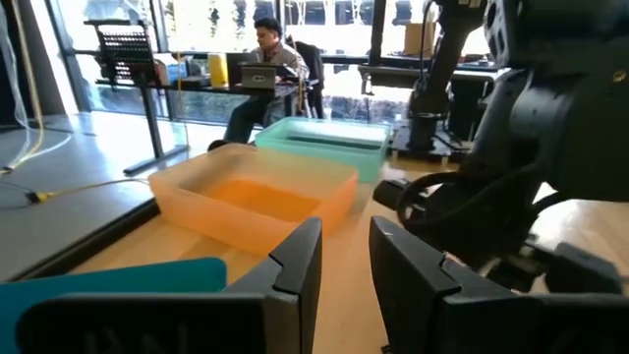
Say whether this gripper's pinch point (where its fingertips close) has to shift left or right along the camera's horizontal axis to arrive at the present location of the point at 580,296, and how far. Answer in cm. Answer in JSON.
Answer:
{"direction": "right", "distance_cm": 2.1}

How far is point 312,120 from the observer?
0.81m

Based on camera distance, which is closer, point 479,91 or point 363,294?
point 363,294

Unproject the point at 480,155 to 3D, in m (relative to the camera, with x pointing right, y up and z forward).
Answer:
(0.128, 0.020, 0.251)

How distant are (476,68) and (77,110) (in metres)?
5.41

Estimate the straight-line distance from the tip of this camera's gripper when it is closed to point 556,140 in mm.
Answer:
135

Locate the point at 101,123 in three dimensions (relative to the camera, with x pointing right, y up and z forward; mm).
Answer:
(-2852, 755, 4170)

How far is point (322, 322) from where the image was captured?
1.017 ft

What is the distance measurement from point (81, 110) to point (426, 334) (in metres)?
5.85

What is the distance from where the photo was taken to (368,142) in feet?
2.42

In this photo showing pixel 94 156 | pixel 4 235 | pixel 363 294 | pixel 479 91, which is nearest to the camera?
pixel 363 294

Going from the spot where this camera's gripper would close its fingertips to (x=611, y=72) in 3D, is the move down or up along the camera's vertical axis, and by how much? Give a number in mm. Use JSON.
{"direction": "up", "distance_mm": 73}

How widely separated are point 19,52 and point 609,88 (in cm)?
531.4

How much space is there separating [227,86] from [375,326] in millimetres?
2111

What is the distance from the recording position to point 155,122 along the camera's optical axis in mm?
2982

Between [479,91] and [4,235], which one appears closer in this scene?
[479,91]

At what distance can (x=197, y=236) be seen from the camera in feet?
1.44

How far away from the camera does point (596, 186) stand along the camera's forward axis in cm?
16.1

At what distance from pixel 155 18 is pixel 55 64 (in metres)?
1.71

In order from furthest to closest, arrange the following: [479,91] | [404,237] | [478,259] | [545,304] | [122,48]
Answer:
1. [122,48]
2. [479,91]
3. [478,259]
4. [404,237]
5. [545,304]

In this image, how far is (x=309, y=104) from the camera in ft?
9.52

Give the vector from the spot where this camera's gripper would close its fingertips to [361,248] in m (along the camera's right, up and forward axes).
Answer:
(0.047, -0.070, 0.309)

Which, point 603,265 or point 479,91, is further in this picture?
point 479,91

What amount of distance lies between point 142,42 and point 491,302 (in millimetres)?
2605

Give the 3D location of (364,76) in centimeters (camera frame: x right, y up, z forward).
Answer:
(17.6, 39.4, 120.1)

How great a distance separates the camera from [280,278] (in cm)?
6.5

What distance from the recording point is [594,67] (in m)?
0.17
